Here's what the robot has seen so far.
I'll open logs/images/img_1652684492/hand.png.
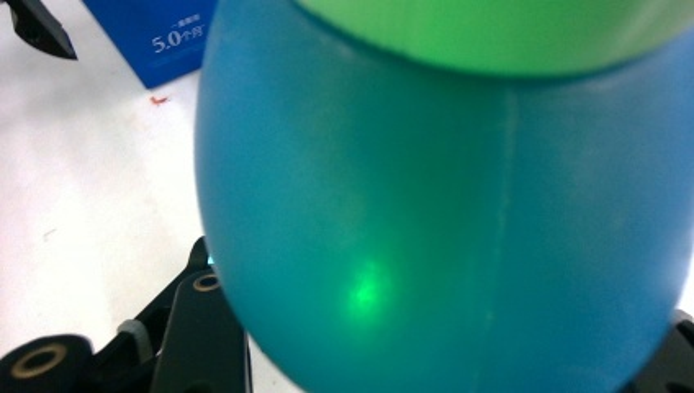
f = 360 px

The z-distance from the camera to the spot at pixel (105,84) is two hundred forty-three millimetres.
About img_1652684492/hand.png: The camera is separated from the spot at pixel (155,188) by two hundred ten millimetres.
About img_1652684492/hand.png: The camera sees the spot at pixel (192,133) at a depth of two hundred twenty-six millimetres.
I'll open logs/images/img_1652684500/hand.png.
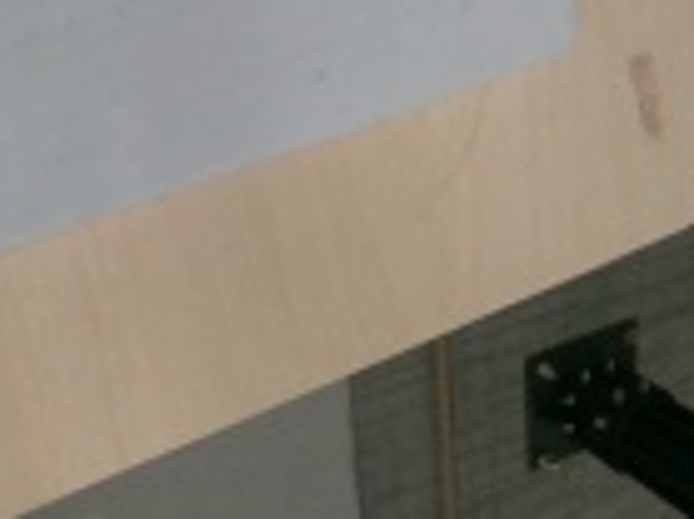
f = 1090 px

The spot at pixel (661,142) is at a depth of five hundred twenty-three millimetres.
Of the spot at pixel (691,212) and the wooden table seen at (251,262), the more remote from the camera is the spot at pixel (691,212).
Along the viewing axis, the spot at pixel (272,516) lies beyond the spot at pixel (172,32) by nine hundred eighty-one millimetres.
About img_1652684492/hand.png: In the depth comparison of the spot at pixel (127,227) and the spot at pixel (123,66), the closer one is the spot at pixel (127,227).
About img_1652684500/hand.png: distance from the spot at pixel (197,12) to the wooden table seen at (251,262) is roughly one hundred ten millimetres
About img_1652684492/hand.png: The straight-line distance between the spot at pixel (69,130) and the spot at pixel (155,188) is seventy-seven millimetres.
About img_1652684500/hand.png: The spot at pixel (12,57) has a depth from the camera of three hundred thirty-seven millimetres.
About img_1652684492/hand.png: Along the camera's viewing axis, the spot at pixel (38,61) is two hundred fifty-two millimetres out.
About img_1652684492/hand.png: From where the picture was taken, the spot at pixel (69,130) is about two hundred twenty-seven millimetres away.
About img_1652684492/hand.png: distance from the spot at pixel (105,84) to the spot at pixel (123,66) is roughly eighteen millimetres
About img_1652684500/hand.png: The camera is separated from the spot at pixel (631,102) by five hundred five millimetres.
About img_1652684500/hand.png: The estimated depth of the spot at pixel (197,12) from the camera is three hundred sixty-four millimetres.
